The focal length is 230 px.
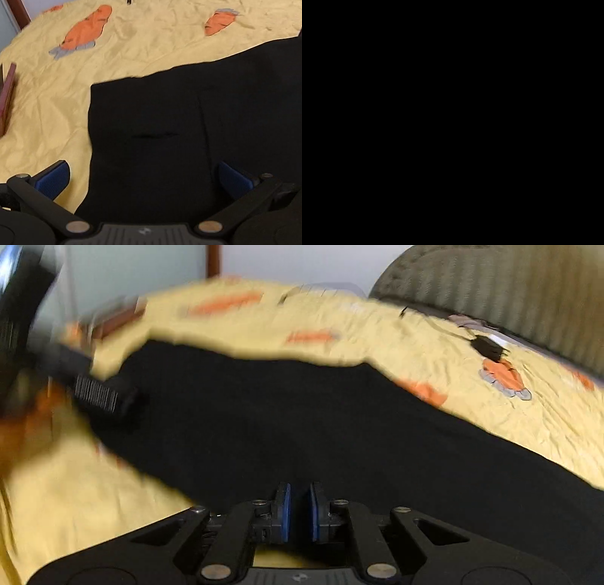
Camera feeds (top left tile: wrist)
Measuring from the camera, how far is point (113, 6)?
0.492 metres

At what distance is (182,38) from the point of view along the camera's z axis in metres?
0.312

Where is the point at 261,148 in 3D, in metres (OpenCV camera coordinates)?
(0.084, 0.021, 0.158)

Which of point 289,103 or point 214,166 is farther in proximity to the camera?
point 289,103

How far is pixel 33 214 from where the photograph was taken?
0.070 metres

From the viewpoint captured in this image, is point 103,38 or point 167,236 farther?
point 103,38

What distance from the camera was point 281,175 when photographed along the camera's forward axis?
0.137m

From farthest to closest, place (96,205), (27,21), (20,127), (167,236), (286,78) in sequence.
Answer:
1. (27,21)
2. (20,127)
3. (286,78)
4. (96,205)
5. (167,236)

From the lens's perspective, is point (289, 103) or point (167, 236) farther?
point (289, 103)

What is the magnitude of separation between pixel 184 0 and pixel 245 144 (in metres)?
0.380

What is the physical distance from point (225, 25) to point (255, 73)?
14.4cm

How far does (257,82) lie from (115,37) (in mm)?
248

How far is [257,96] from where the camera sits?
0.642ft

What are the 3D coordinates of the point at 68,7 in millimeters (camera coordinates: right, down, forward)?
(-256, -356, 605)

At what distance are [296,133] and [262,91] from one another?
0.183 feet

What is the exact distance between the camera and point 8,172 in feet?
0.661

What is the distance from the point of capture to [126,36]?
1.156ft

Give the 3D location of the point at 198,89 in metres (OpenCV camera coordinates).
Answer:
(0.044, -0.031, 0.209)

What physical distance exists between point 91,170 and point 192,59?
0.585ft

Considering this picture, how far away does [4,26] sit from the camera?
0.871 meters

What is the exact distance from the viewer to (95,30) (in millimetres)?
400

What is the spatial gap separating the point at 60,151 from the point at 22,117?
10.1 cm

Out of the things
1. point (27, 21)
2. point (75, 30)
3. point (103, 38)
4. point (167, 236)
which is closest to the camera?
point (167, 236)
